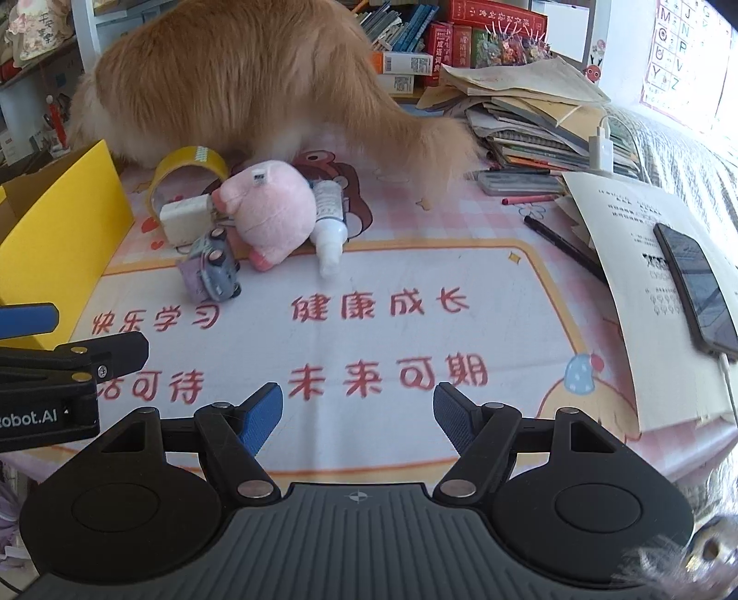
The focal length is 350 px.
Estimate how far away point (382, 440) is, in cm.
19.4
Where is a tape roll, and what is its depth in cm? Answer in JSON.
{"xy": [203, 157], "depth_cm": 29.1}
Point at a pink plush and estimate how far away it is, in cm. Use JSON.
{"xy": [270, 201], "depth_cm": 24.0}
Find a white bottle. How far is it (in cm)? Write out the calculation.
Location: (329, 236)
Edges: (314, 228), (347, 228)
Apparent size = 347 − 314 = 33 px
Actual size ≈ 2.7 cm
Distance = focal length × actual size ÷ apparent size = 350 × 2.7 ÷ 33 = 28.6 cm
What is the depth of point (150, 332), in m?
0.24
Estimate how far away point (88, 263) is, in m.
0.27
